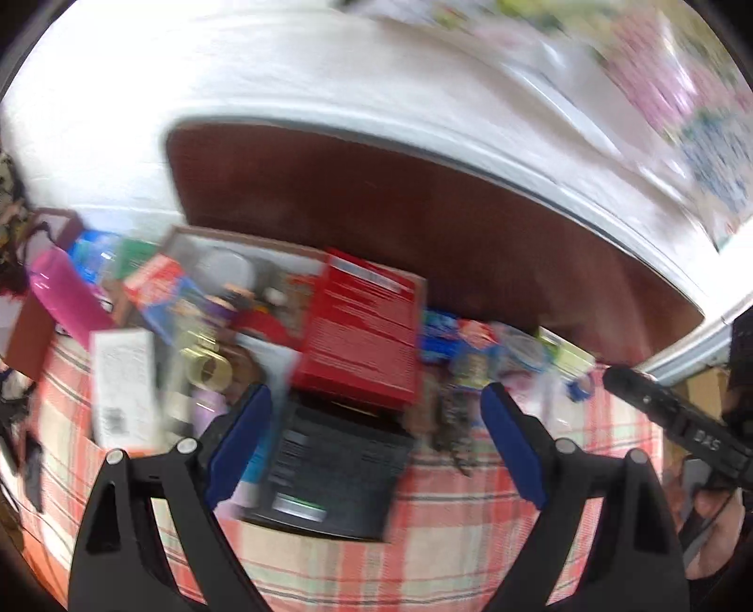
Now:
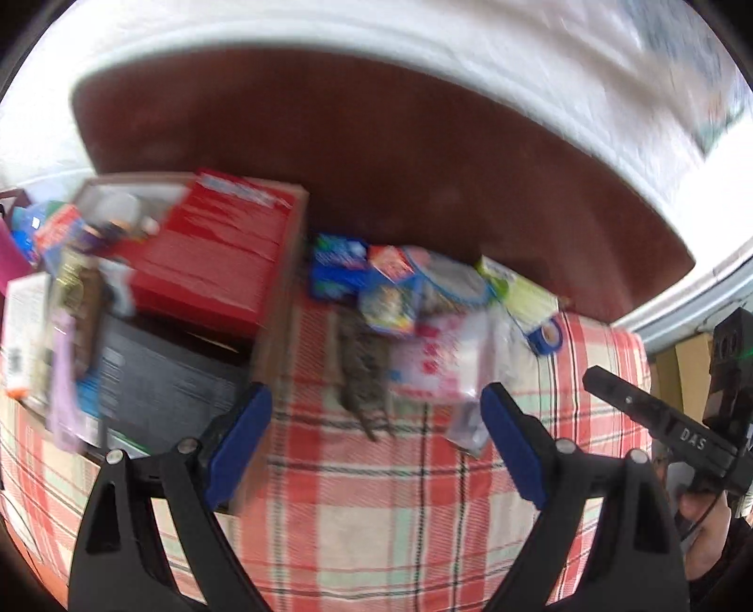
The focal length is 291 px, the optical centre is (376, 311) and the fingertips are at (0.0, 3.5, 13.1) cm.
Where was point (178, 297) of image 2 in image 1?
[348, 382]
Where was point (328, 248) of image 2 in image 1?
[428, 322]
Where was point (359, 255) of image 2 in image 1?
[452, 328]
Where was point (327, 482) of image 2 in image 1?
[416, 509]
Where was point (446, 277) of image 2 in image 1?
[517, 346]
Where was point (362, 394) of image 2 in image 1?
[456, 440]
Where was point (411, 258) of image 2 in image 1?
[491, 331]
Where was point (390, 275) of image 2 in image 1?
[476, 344]
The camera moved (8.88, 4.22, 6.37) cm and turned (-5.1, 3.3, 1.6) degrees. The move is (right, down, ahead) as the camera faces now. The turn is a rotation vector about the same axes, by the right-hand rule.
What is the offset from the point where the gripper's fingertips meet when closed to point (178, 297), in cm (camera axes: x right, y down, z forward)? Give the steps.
Match in image 1: (348, 382)
Lens distortion: too large to triangulate
Estimated depth ~ 14.8 cm
Right of the camera ~ -12.2 cm
Down from the camera ~ -0.8 cm
From the fingertips = (right, down, depth) - fingertips = (-12.2, -0.8, 14.8) - (0.0, 3.5, 13.1) = (-12.2, -4.3, 1.7) cm
Between the fingers? no
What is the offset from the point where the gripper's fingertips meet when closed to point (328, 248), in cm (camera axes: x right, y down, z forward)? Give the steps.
Match in image 1: (428, 322)
Lens distortion: small
Without the rotation = (428, 322) rotated by (5.1, -3.3, -1.6) degrees = (411, 295)
Disparity in x = 411 - 328 = 83 px
Pixels from centre = 411 - 376 = 35 px
Depth = (focal length * move right - pixels from centre * move ahead) / disparity = (291 * 8.88 - 35 * 6.37) / 83 = (2584.08 - 222.95) / 83 = 2361.13 / 83 = 28.4 cm
Right of the camera ~ -4.8 cm
Down from the camera ~ -6.3 cm
From the fingertips = (right, down, depth) - fingertips = (-4.8, -6.3, 28.4) - (0.0, 3.5, 13.1) = (-4.8, -9.8, 15.3) cm
Between the fingers? no
